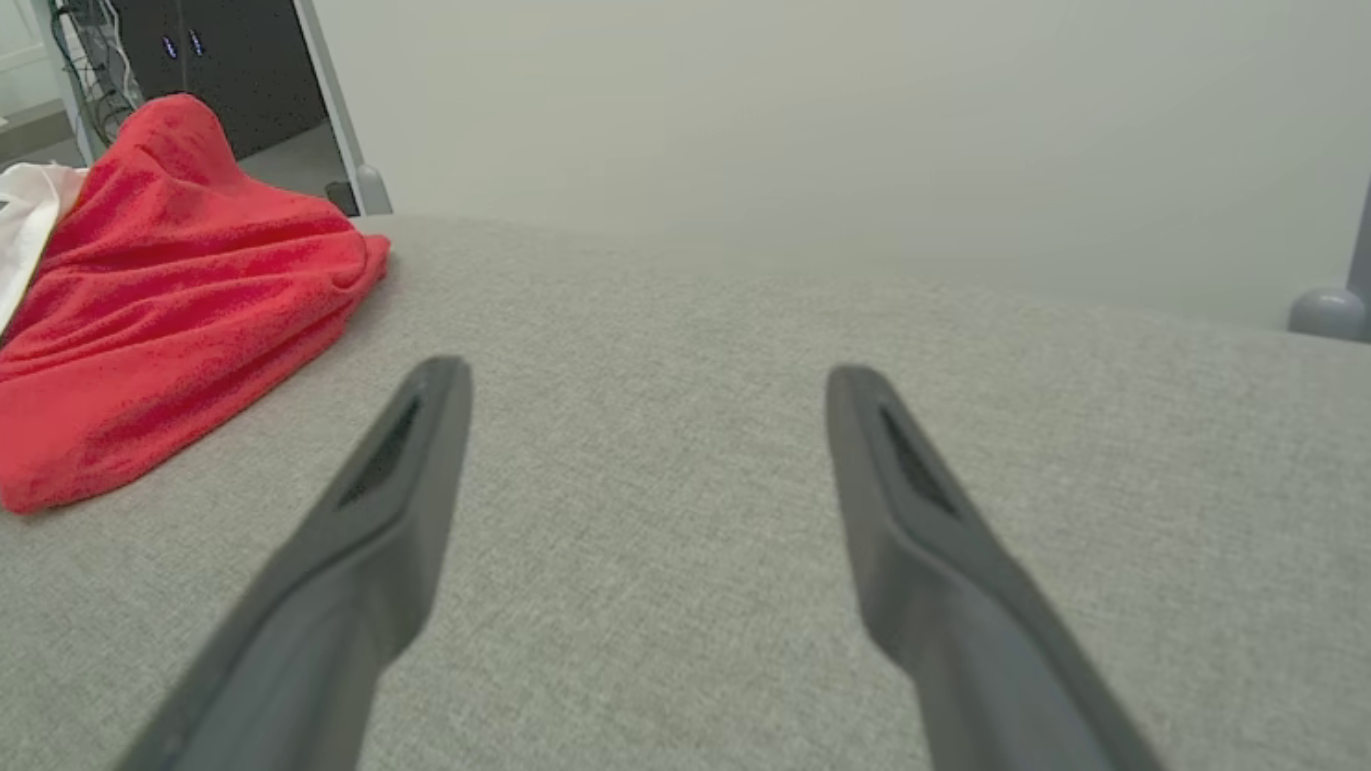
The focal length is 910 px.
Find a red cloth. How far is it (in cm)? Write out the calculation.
Location: (208, 272)
Opposite edges: (40, 258), (237, 409)
Apparent size = √((237 - 40)² + (409 - 258)²) = 248 px
Actual size ≈ 10.4 cm
Distance = focal length · actual size / apparent size = 910 · 10.4 / 248 = 38.2 cm
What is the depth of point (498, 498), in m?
0.289
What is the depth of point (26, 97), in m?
2.545
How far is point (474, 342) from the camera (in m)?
0.392
